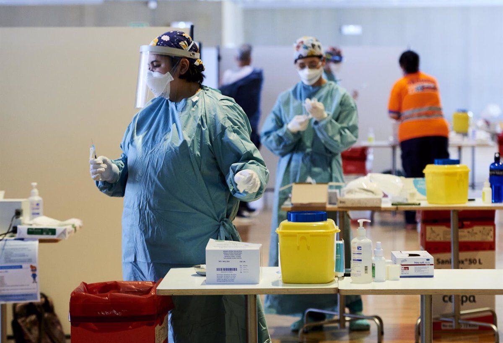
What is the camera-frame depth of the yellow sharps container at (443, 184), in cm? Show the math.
Opposite edges: (425, 184), (468, 184)
True span across the view ≈ 22.5 cm
Apparent span = 468 − 425 = 43 px
Focal length ≈ 1300 px
Distance from the camera = focal length × true span ÷ apparent span = 1300 × 22.5 ÷ 43 = 680.2 cm
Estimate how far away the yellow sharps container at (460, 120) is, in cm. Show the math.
Opposite edges: (462, 109), (462, 134)
True span across the view ≈ 30.5 cm
Apparent span = 134 − 109 = 25 px
Distance from the camera = focal length × true span ÷ apparent span = 1300 × 30.5 ÷ 25 = 1586.0 cm
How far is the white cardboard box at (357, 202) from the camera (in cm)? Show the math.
Opposite edges: (338, 202), (381, 202)
True span across the view ≈ 22.5 cm
Apparent span = 381 − 338 = 43 px
Distance from the camera = focal length × true span ÷ apparent span = 1300 × 22.5 ÷ 43 = 680.2 cm
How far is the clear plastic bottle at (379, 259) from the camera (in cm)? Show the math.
Opposite edges: (379, 241), (379, 282)
True span across the view ≈ 13.2 cm
Apparent span = 282 − 241 = 41 px
Distance from the camera = focal length × true span ÷ apparent span = 1300 × 13.2 ÷ 41 = 418.5 cm
